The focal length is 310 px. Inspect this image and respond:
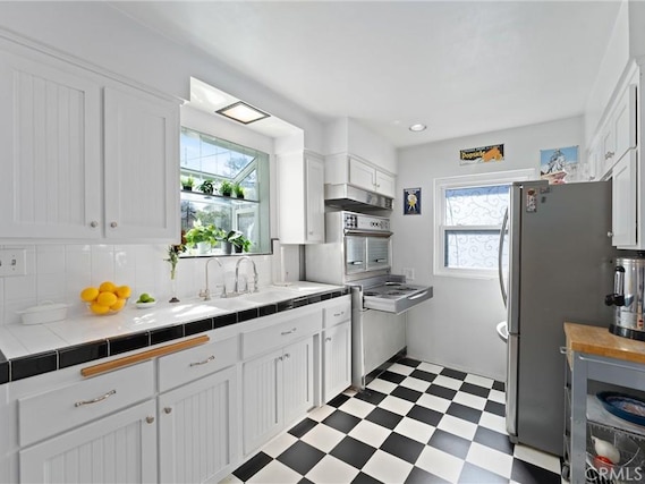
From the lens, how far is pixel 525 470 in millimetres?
1841

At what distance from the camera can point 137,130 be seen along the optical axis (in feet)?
5.21

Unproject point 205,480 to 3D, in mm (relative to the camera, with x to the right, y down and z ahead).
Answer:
(-583, 1186, 1560)

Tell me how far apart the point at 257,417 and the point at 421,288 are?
81.7 inches

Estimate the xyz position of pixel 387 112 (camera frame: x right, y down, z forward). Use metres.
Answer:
(0.55, -1.09, 2.68)

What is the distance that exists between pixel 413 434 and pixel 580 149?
2.76 metres

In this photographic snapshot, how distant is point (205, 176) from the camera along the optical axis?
2.34 meters

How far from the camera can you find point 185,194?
2.19 metres

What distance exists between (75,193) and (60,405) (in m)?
0.86

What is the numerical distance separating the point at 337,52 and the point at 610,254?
1967mm

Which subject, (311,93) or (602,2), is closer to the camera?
(602,2)

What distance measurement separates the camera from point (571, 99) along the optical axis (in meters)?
2.45

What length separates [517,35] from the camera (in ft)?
5.56

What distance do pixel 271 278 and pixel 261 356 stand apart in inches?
39.0

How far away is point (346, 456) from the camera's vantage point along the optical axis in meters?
1.93

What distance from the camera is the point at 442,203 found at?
3458 millimetres

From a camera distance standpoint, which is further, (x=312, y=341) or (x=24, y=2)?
(x=312, y=341)

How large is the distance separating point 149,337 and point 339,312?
5.08ft

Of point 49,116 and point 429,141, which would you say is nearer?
point 49,116

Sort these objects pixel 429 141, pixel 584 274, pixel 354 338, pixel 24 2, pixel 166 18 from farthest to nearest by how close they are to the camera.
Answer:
pixel 429 141
pixel 354 338
pixel 584 274
pixel 166 18
pixel 24 2

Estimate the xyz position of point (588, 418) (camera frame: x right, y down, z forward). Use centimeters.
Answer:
(129, 86, 155)

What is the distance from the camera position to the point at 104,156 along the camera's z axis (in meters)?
1.46

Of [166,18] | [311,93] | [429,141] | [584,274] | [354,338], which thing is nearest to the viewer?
[166,18]
